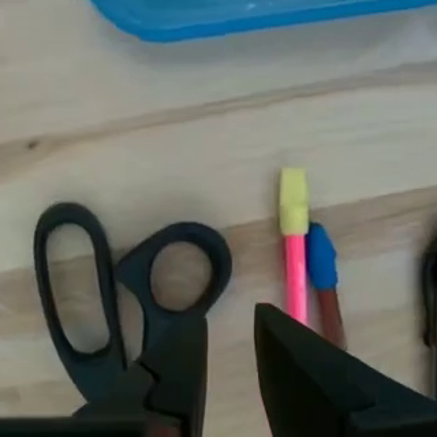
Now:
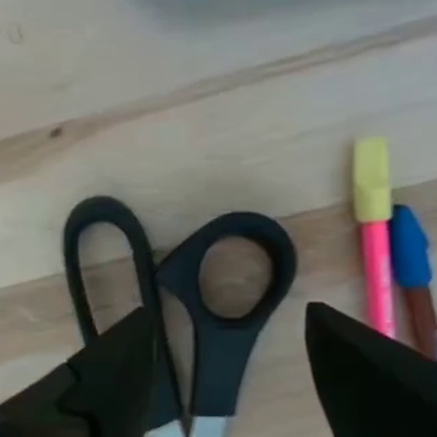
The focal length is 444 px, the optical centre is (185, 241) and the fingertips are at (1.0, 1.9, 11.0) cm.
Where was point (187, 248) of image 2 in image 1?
[143, 250]
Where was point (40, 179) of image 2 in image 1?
[14, 184]
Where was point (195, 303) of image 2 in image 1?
[147, 298]
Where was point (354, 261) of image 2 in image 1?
[277, 266]
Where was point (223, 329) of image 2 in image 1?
[168, 320]
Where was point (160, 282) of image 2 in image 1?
[117, 278]
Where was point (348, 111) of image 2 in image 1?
[277, 146]
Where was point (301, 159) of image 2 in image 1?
[238, 181]
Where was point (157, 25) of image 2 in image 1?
[125, 62]
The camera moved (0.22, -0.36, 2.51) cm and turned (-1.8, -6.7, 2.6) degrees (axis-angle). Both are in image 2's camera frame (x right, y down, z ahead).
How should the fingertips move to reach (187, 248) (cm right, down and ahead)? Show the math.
Same point in image 1: (143, 250)
Lens distortion: small
Corrected for the turn = (143, 250) rotated by (1.8, 6.7, -2.6) degrees = (195, 237)
Parallax in y = 237 − 248 = -11 px
Pixels from centre = 237 − 241 = -4 px
Depth = (focal length × move down − pixels from centre × move ahead) ÷ parallax = (444 × (-0.36) − (-4) × 2.51) ÷ (-11) = (-159.84 − (-10.04)) ÷ (-11) = -149.8 ÷ (-11) = 13.6 cm
Right of the camera = (x − centre x) × depth ÷ focal length = (187 − 185) × 13.6 ÷ 444 = 0.1 cm
Down from the camera = (y − centre y) × depth ÷ focal length = (248 − 241) × 13.6 ÷ 444 = 0.2 cm
Offset = (right, down, depth) − fingertips = (0.1, 0.2, 13.6) − (1.0, 1.9, 11.0) = (-0.9, -1.7, 2.6) cm
Is that point where the fingertips would close? no
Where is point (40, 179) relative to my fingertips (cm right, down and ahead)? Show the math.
Same point in image 1: (14, 184)
Lens distortion: small
Corrected for the turn = (14, 184) rotated by (1.8, 6.7, -2.6) degrees = (68, 179)
Parallax in x = 68 − 40 = 28 px
Pixels from centre = 68 − 185 = -117 px
Depth = (focal length × move right − pixels from centre × move ahead) ÷ parallax = (444 × 0.22 − (-117) × 2.51) ÷ 28 = (97.68 − (-293.67)) ÷ 28 = 391.35 ÷ 28 = 14.0 cm
Right of the camera = (x − centre x) × depth ÷ focal length = (40 − 185) × 14.0 ÷ 444 = -4.6 cm
Down from the camera = (y − centre y) × depth ÷ focal length = (179 − 241) × 14.0 ÷ 444 = -2.0 cm
Offset = (right, down, depth) − fingertips = (-4.6, -2.0, 14.0) − (1.0, 1.9, 11.0) = (-5.6, -3.9, 3.0) cm
Is that point where the fingertips would close? no
